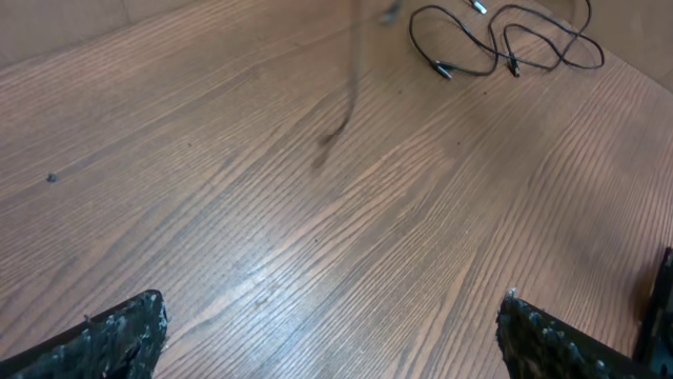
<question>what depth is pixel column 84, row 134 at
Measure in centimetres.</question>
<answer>37.8</answer>
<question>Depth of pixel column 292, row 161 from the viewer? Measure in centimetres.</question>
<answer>41.8</answer>
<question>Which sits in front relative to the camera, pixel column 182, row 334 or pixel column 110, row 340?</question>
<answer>pixel column 110, row 340</answer>
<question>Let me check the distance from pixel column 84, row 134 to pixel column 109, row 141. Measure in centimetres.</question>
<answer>2.8</answer>
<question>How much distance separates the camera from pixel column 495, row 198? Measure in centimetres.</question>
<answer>45.9</answer>
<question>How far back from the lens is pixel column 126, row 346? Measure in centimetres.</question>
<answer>7.7</answer>
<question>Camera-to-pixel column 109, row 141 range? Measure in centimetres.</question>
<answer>38.0</answer>
